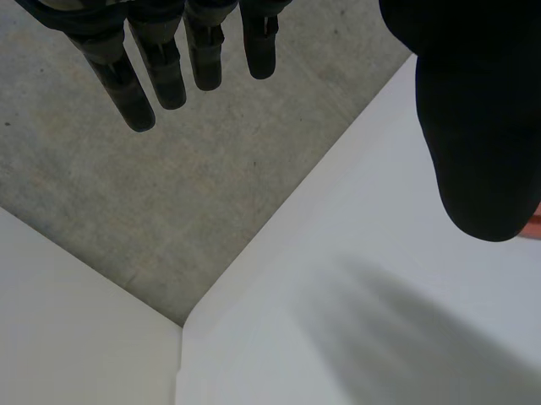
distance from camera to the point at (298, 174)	27.6 inches.
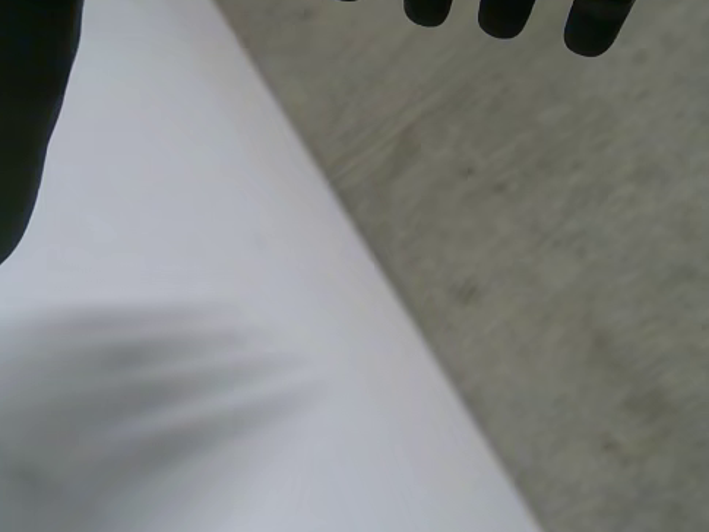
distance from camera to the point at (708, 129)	22.0 inches.
